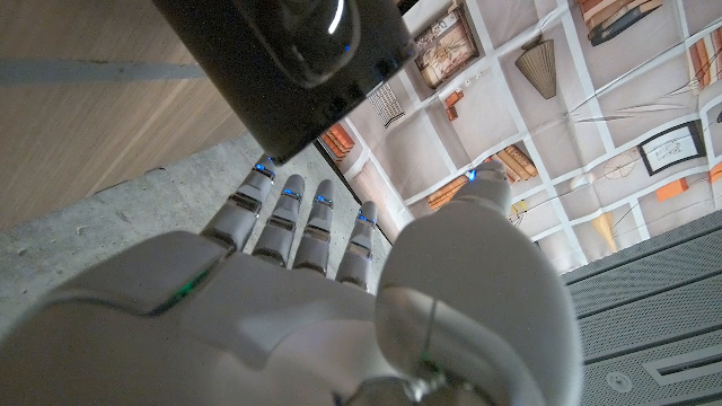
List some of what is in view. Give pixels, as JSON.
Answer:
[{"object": "black cup", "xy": [287, 56]}]

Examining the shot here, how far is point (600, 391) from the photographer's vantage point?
1043 mm

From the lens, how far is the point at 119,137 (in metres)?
0.242

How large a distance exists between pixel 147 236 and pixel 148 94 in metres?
0.218

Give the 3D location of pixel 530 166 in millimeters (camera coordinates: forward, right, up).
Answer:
(682, 476, 108)

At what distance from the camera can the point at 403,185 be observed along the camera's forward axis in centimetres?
76.0

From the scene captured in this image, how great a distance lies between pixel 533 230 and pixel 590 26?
1.556ft

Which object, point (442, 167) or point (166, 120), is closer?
point (166, 120)

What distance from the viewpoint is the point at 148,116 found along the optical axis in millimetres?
247

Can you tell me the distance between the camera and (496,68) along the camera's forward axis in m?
0.601

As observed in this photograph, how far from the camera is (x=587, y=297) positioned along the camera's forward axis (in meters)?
1.310

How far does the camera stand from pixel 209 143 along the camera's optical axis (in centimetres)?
49.7

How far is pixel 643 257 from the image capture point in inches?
50.56

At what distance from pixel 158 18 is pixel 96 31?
0.034m

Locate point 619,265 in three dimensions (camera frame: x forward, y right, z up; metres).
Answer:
(1.322, 1.392, -0.276)

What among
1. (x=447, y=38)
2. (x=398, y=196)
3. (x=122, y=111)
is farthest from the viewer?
(x=398, y=196)

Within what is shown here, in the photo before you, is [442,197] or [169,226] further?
[442,197]

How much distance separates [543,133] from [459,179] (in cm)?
22.3
